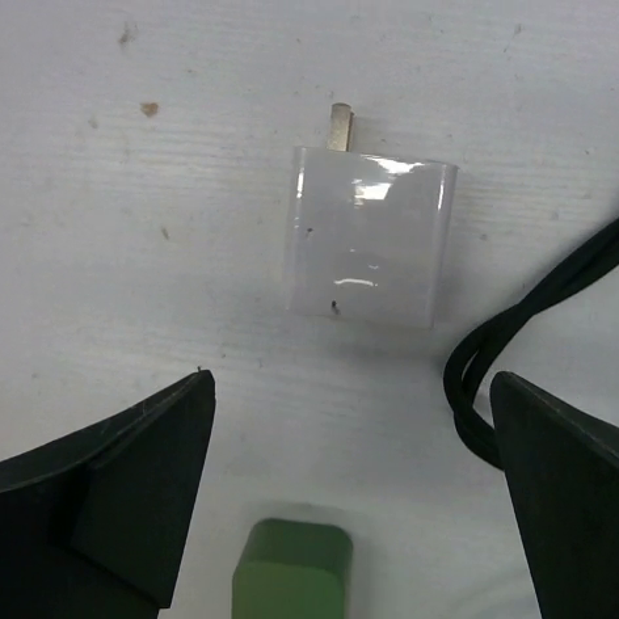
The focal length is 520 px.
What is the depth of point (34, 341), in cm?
22.1
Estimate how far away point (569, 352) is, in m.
0.201
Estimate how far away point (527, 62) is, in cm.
18.2
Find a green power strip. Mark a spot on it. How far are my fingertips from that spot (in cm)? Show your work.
Where the fingertips would meet: pixel (351, 385), depth ≈ 14.9 cm
Green power strip: pixel (291, 573), depth ≈ 20.0 cm
Forward = object depth - fingertip depth = 20.0 - 14.9 = 5.1 cm
Right of the fingertips ≈ -2.4 cm
Down from the fingertips ≈ 8.0 cm
Distance = sqrt(forward^2 + right^2 + down^2) = sqrt(5.1^2 + (-2.4)^2 + 8.0^2) = 9.8 cm
